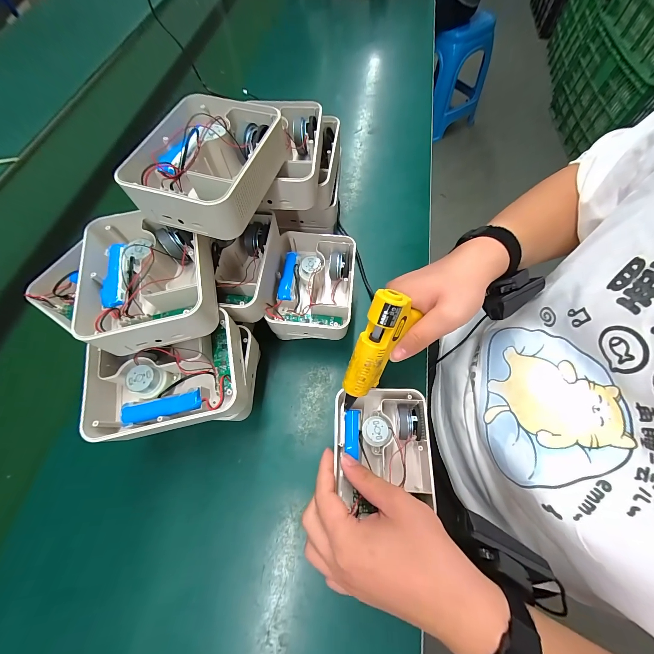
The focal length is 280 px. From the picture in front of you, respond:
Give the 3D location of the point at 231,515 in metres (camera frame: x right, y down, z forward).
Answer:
(-0.108, 0.213, 0.311)

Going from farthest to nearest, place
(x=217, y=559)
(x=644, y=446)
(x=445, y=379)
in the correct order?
(x=445, y=379)
(x=217, y=559)
(x=644, y=446)

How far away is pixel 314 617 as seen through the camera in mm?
271

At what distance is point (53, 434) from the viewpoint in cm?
37.5

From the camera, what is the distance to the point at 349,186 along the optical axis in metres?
0.51

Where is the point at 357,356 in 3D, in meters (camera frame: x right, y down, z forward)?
(0.031, 0.029, 0.274)

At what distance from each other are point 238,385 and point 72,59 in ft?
5.08

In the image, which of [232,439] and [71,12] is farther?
[71,12]

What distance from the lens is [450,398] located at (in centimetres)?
40.4

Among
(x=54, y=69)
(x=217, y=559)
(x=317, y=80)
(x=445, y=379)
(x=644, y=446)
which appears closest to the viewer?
(x=644, y=446)

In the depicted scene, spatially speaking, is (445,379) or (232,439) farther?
(445,379)

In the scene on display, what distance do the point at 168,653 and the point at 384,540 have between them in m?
0.25

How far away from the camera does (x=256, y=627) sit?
0.873 ft

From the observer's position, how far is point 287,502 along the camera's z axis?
12.11 inches

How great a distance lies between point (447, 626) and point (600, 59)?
2.26 m

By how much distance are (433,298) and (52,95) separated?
1.62 m

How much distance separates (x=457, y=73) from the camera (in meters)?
1.45

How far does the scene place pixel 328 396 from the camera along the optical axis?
35.4cm

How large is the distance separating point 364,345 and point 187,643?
0.33 meters

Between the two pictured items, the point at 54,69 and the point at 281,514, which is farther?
the point at 54,69

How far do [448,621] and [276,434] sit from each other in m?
0.22

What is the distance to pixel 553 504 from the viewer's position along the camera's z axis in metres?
0.25

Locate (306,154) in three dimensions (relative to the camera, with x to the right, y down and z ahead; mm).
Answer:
(-24, -206, 328)
